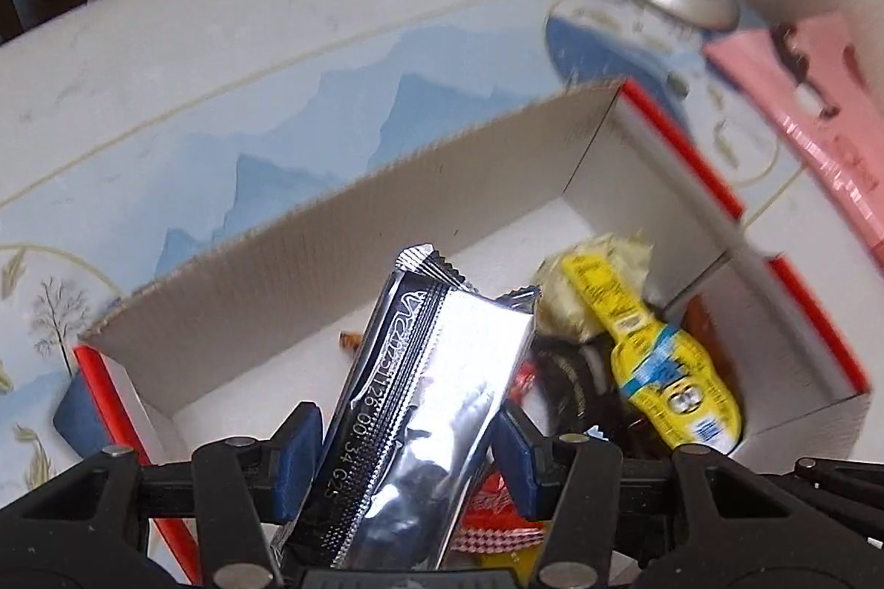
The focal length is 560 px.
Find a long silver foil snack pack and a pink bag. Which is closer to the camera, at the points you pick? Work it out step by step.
Long silver foil snack pack: at (439, 354), depth ≈ 14.6 cm
Pink bag: at (798, 70), depth ≈ 45.8 cm
Depths: 14.6 < 45.8
Answer: long silver foil snack pack
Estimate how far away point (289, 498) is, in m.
0.105
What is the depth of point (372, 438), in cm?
13.8
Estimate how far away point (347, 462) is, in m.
0.136
